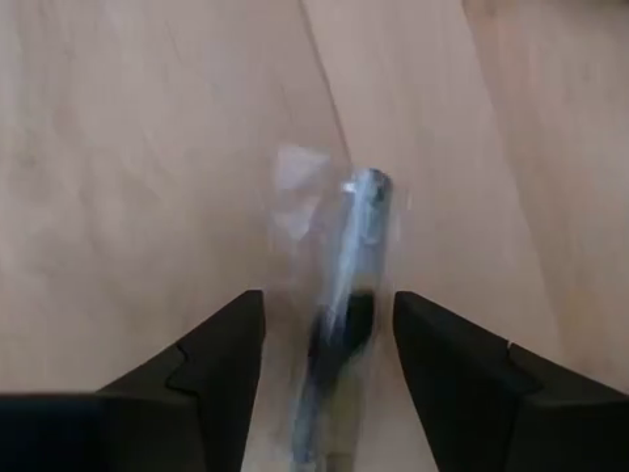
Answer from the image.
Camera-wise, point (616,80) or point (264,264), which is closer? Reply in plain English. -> Point (264,264), I think.
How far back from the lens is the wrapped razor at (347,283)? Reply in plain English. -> The camera is 4.3 inches from the wrapped razor at (347,283).
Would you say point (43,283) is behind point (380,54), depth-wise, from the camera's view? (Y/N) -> N.
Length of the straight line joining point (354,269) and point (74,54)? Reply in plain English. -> My estimate is 3.4 inches.
